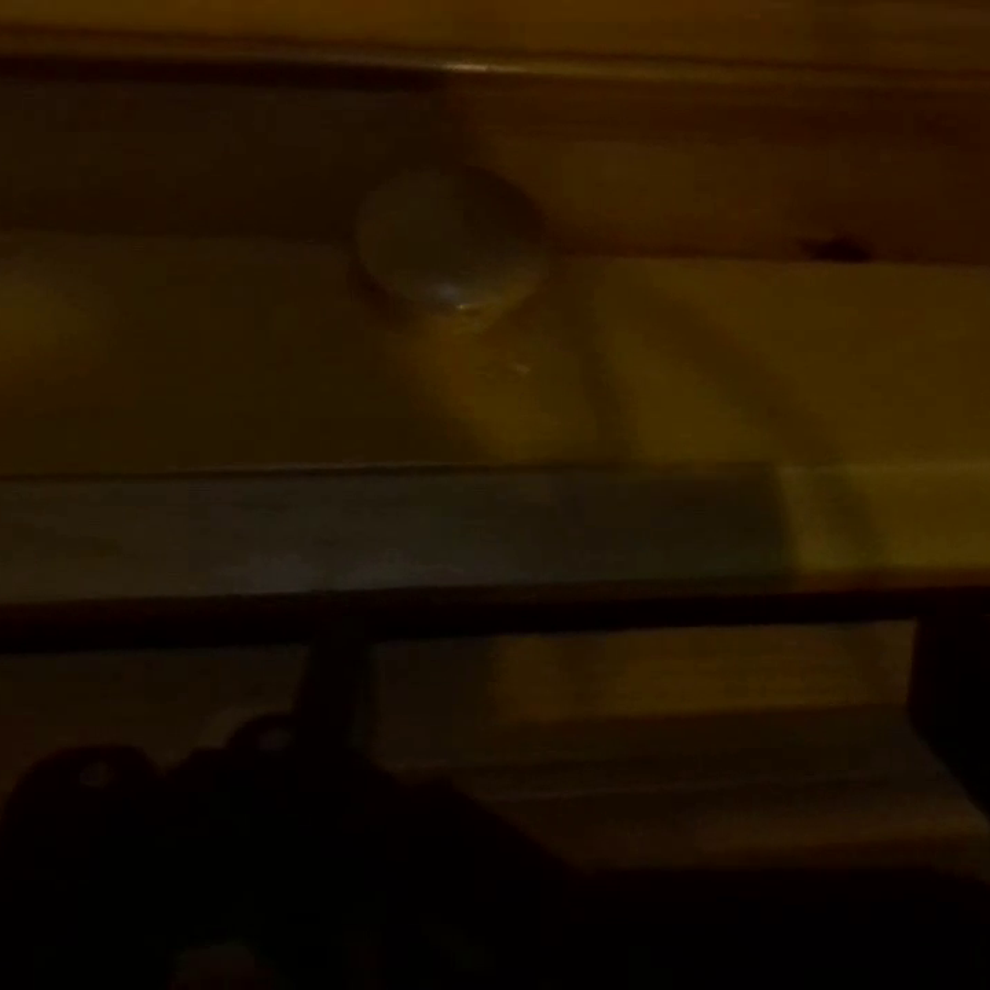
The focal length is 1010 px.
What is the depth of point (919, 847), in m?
0.196
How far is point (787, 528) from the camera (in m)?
0.221
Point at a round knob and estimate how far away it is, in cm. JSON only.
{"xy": [451, 245], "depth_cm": 23.1}
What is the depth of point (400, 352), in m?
0.228
